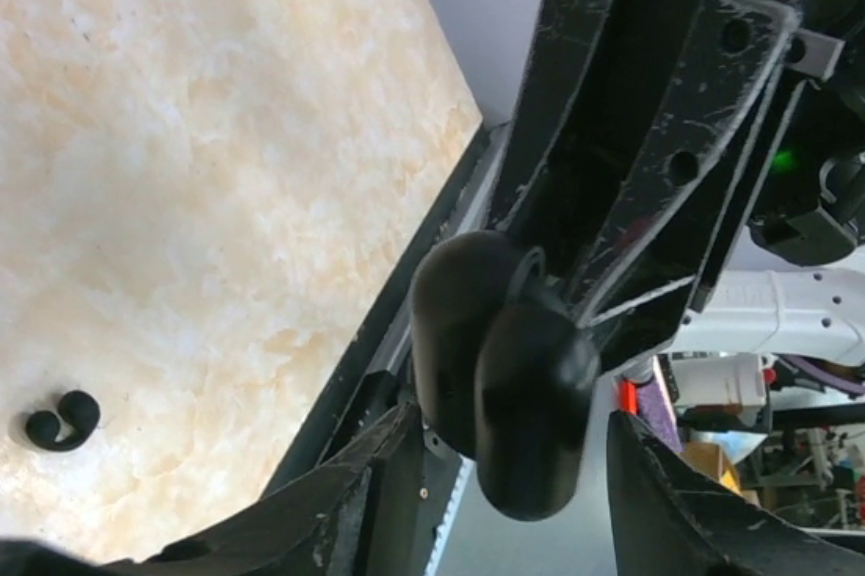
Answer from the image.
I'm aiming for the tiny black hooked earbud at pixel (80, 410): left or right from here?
left
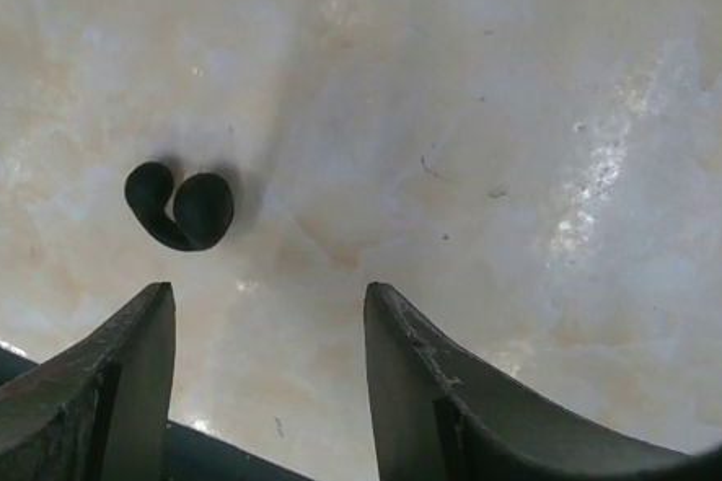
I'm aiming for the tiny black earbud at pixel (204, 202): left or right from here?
left
